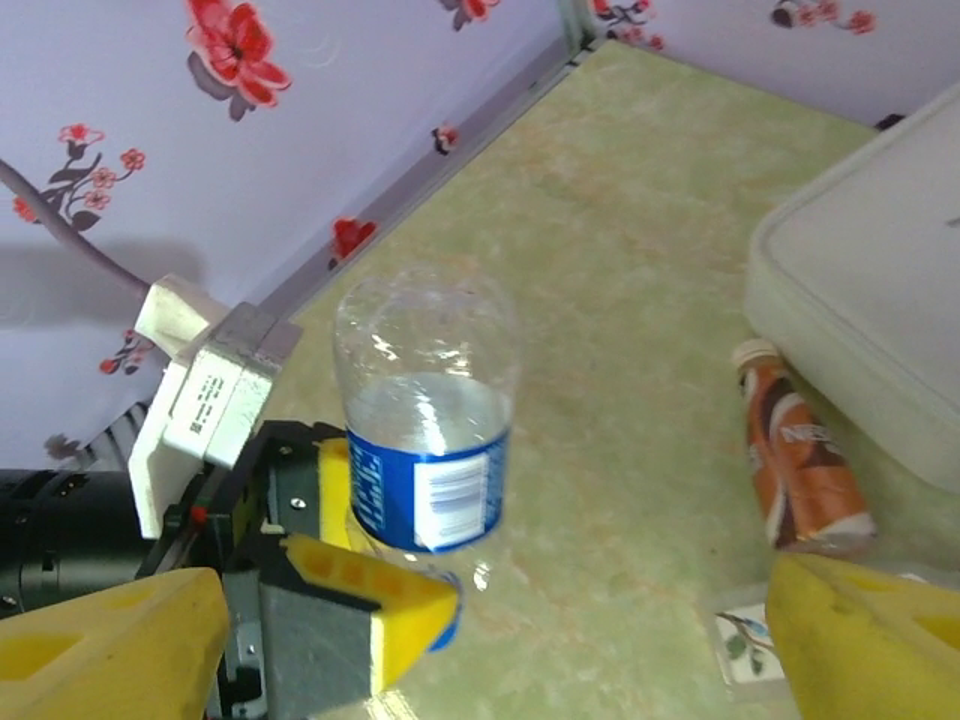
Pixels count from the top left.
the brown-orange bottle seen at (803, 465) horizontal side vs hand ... right
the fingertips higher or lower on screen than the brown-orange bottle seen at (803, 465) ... lower
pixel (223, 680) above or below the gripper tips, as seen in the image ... below
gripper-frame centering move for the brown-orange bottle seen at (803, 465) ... right by 20 centimeters, down by 14 centimeters
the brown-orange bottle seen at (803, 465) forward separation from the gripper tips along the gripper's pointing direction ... 24 centimeters
